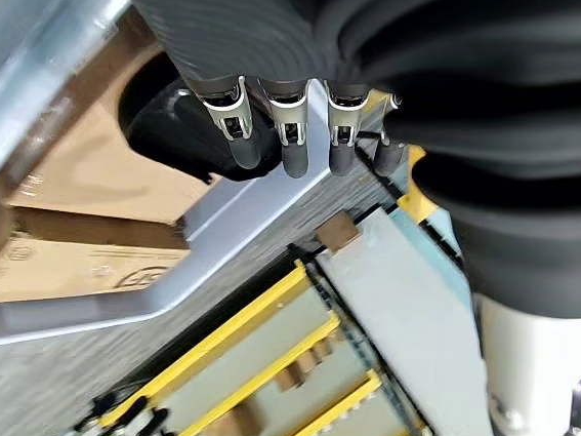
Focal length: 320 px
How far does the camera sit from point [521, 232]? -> roughly 61 millimetres
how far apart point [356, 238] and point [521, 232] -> roughly 1673 millimetres
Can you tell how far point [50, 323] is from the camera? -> roughly 474 millimetres
